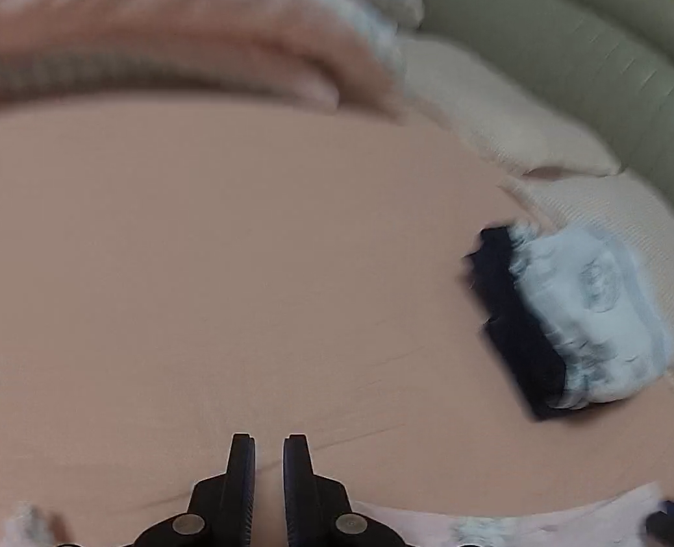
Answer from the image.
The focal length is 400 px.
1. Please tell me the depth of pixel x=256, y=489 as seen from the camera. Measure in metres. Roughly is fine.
0.14
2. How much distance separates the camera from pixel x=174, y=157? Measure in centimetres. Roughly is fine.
30
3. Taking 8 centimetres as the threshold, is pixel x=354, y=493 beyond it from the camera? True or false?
true
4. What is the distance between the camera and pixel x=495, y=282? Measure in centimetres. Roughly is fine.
27
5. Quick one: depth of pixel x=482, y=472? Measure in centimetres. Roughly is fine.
18
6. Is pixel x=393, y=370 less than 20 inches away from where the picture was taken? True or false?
true
